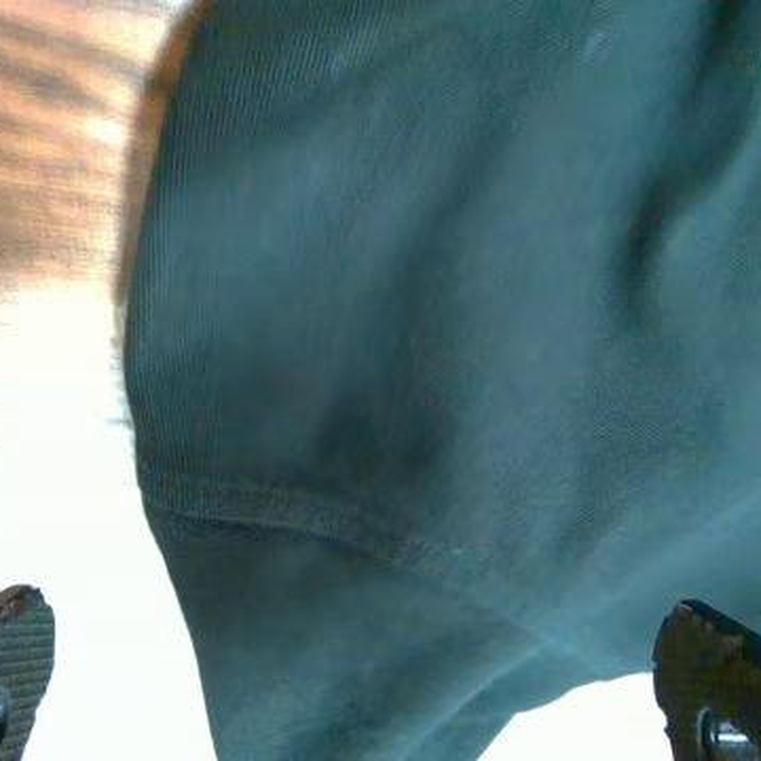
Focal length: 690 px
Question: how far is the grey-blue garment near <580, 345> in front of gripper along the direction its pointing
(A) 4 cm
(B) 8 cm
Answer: B

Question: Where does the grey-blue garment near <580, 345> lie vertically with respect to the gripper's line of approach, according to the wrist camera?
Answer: Up: 1 cm

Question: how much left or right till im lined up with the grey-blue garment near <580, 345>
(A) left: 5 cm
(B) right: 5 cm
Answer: B

